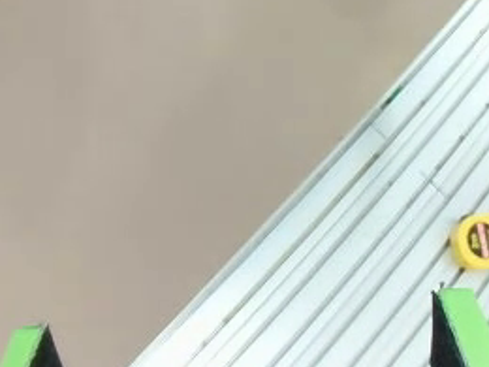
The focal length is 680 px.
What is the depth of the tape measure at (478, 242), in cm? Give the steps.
Real size: about 6.0 cm
Edge pixels: (478, 213), (478, 270)
Size in the image = 270 - 213 = 57 px
Distance = focal length * real size / size in the image = 680 * 6.0 / 57 = 71.6 cm
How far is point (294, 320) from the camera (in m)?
0.645
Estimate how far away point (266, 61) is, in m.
0.574
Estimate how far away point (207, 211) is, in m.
0.521
